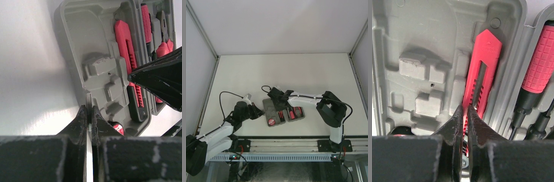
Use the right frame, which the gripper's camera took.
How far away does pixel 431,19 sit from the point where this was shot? It's 127 millimetres away.
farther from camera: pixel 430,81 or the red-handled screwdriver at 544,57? Pixel 430,81 is farther.
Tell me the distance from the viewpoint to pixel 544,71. Around 114 millimetres.
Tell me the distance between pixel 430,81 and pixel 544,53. It comes to 102 millimetres.
